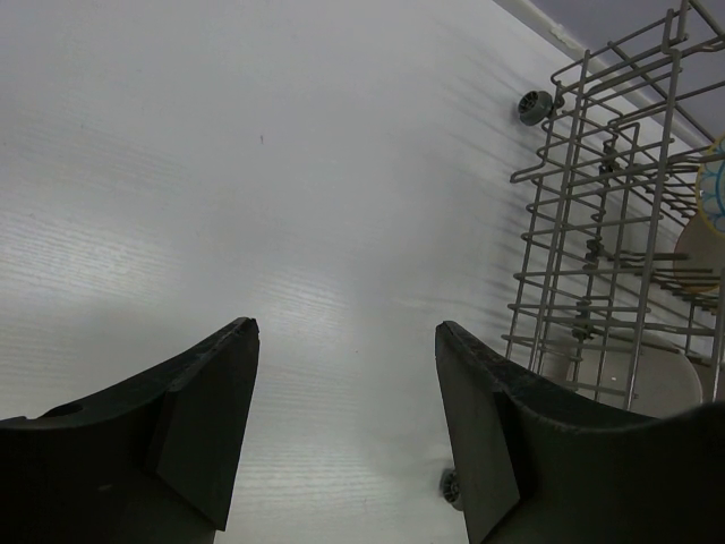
- depth of the spot at pixel (13, 137): 26.1 centimetres
- the spot at pixel (165, 253) range from camera: 29.9 centimetres
- depth at the spot at pixel (566, 19): 51.0 centimetres
- the spot at pixel (262, 269) distance to camera: 33.1 centimetres
- distance between the spot at pixel (262, 269) and the spot at pixel (335, 516): 20.4 centimetres
- camera depth of the spot at pixel (435, 504): 39.8 centimetres
